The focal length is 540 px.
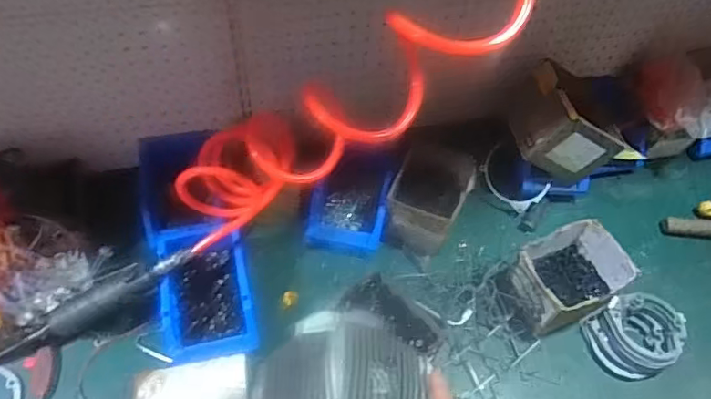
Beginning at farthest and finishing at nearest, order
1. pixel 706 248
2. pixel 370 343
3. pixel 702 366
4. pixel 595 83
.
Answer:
pixel 595 83 → pixel 706 248 → pixel 702 366 → pixel 370 343

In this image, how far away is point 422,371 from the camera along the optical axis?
523 mm

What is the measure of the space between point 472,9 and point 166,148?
20.41 inches

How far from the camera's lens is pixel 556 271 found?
2.746 ft

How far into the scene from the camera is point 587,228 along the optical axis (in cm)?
82.6

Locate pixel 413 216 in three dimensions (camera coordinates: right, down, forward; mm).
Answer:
(90, 26, 840)

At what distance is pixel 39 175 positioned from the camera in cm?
87.4

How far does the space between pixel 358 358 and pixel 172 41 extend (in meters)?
0.523

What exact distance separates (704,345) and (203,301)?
74.4 centimetres

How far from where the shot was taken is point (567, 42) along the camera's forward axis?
3.091 feet

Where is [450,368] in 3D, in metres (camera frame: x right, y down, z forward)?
(0.136, 0.241, 0.767)

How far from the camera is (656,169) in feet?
3.290

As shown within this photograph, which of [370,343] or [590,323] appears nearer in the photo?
[370,343]

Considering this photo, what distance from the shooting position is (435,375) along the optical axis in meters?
0.516

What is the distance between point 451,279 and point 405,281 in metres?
0.073

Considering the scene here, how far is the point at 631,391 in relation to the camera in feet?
2.523

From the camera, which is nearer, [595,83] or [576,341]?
[576,341]

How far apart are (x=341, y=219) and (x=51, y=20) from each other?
49.0 cm

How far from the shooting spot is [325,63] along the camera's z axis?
2.794 feet

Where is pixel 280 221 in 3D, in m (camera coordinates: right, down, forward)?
(-0.128, 0.038, 0.919)

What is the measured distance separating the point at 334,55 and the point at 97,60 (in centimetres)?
34.0

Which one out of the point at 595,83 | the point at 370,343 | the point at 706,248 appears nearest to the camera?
the point at 370,343
